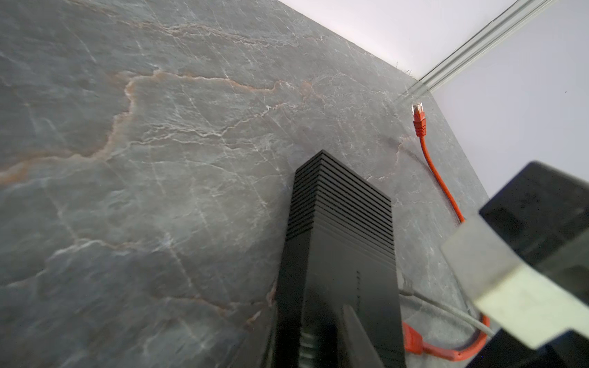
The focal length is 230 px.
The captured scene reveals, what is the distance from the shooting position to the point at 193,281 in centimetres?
9.6

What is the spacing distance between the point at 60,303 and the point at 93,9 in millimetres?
127

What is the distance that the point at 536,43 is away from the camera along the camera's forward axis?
18.50 inches

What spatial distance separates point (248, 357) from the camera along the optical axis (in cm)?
6.7

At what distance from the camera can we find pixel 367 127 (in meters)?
0.255

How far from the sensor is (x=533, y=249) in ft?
0.204

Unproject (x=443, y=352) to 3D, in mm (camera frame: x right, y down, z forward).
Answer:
(111, 117, 166)

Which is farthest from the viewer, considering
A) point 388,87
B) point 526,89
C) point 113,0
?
point 526,89

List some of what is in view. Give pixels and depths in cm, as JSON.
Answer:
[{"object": "black ribbed switch", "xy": [340, 215], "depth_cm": 12.1}]

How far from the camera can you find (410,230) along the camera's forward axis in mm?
219

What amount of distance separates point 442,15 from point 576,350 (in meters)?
0.500

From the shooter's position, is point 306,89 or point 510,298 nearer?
point 510,298

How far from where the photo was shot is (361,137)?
0.781 feet

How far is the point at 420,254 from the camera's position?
0.213 m

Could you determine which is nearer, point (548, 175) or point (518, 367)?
point (548, 175)

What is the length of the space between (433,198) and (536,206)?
24.1cm

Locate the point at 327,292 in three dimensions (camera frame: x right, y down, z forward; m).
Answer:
(0.014, 0.042, 0.096)

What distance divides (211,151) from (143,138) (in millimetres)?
30
